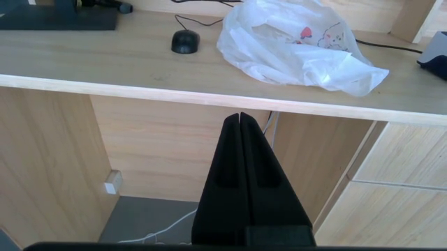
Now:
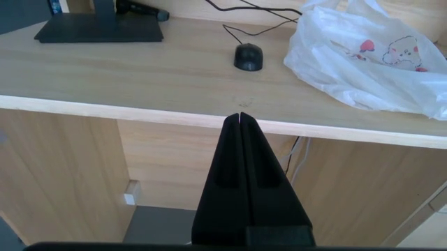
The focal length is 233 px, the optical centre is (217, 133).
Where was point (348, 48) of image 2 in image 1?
[291, 35]
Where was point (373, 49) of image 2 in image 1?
[310, 36]
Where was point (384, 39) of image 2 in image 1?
[320, 26]
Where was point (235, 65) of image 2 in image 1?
[171, 48]
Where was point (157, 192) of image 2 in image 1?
[138, 182]
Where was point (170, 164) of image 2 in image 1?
[149, 154]
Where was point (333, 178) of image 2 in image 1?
[291, 163]
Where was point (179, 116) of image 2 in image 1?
[96, 87]
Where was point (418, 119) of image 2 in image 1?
[318, 91]
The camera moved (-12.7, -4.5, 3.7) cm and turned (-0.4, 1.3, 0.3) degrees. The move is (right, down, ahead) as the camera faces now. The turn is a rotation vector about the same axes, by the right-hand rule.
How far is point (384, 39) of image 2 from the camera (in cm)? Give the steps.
Match in image 1: (320, 26)
Lens distortion: too large to triangulate
Estimated depth: about 45.8 cm
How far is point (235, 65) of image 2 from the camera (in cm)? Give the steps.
Match in image 1: (171, 48)
Lens distortion: small
Corrected for the turn = (171, 48) rotated by (0.4, -1.3, -0.3) degrees = (165, 46)
Shift in x = 165 - 235 = -70 px
Pixels from centre = 165 - 217 = -52 px
Depth = (focal length * move right - pixels from centre * move ahead) / shift = (233 * (-12.7) - (-52) * 3.7) / (-70) = (-2959.1 - (-192.4)) / (-70) = -2766.7 / (-70) = 39.5 cm
